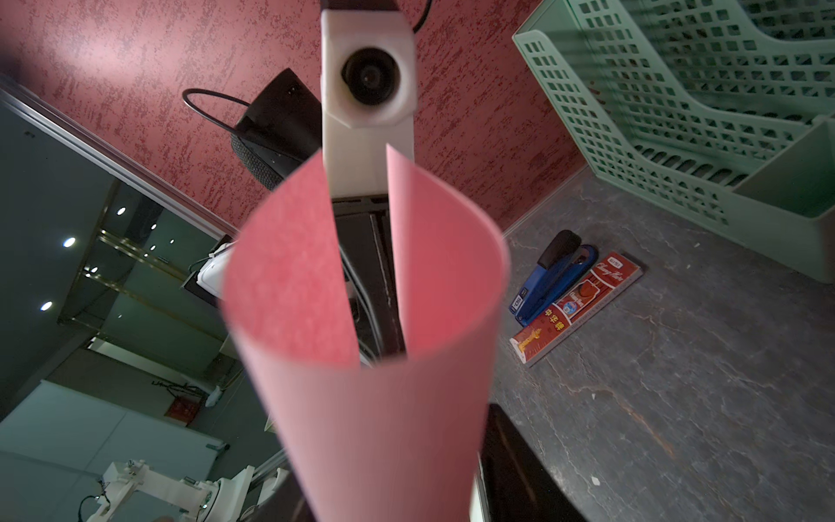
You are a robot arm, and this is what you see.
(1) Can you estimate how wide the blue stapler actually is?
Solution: 5.7 centimeters
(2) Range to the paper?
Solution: 4.4 centimeters
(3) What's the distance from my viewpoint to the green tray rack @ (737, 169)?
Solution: 36.1 centimeters
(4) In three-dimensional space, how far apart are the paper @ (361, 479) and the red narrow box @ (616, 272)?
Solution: 45.0 centimeters
